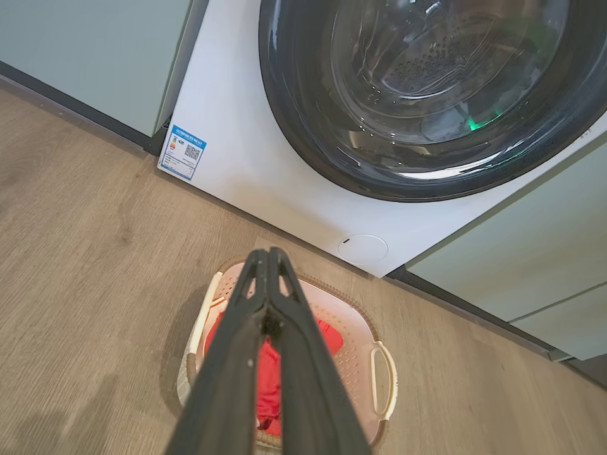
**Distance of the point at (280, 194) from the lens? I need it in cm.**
64.0

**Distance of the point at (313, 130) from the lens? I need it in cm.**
49.7

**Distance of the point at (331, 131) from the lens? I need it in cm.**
50.2

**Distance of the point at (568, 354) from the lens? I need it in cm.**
108.3

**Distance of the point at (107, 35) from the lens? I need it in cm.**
44.3

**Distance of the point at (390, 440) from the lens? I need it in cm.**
61.4

